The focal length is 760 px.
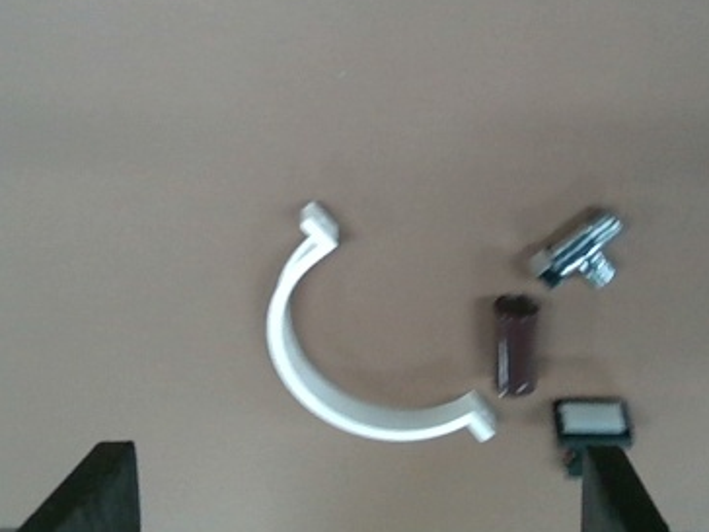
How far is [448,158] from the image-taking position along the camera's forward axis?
17.79 inches

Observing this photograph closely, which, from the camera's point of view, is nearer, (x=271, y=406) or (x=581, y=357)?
(x=581, y=357)

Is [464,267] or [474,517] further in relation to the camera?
[474,517]

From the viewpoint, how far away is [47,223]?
50.5cm

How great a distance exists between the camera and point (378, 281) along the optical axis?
497 millimetres

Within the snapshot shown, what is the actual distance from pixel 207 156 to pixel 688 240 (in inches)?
11.96

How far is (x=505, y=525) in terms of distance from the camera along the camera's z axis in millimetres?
580

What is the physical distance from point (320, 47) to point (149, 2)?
10.1 cm

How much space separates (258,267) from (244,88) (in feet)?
0.393

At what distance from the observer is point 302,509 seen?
1.953 feet

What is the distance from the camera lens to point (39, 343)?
552 mm

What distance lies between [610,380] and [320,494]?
0.761 feet

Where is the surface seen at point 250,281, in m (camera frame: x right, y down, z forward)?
(-0.068, 0.009, 0.508)

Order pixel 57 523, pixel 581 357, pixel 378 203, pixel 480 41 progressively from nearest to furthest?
1. pixel 57 523
2. pixel 480 41
3. pixel 378 203
4. pixel 581 357

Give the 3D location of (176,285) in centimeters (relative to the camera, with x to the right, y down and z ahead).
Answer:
(-11.8, 1.2, 51.6)

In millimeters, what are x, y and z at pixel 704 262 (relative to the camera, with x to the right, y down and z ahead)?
(221, -2, 462)

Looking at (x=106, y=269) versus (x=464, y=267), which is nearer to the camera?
(x=464, y=267)

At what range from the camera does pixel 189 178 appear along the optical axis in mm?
478

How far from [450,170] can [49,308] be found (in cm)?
29.3

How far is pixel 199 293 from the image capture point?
0.516 metres

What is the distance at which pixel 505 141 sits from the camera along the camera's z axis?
442mm

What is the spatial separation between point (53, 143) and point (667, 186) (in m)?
0.379

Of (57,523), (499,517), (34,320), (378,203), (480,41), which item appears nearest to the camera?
(57,523)
